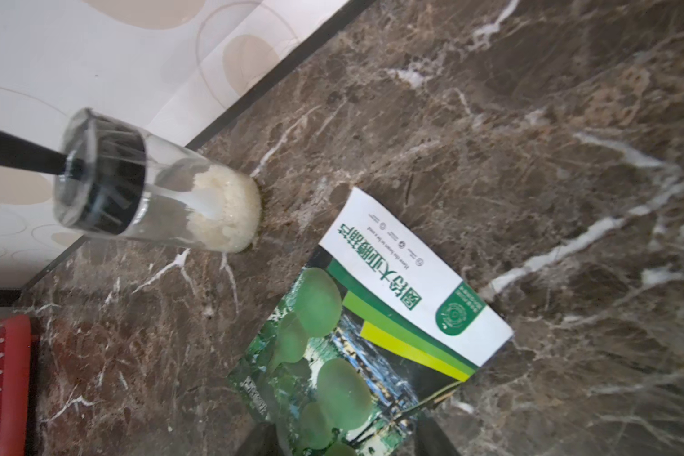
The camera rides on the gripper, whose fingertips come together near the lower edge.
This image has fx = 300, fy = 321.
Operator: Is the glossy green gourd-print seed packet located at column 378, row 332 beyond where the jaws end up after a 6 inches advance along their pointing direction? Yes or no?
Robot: No
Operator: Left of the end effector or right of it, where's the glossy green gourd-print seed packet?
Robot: Right
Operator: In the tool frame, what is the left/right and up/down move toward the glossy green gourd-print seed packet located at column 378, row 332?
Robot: Right by 0.7 inches and down by 1.0 inches
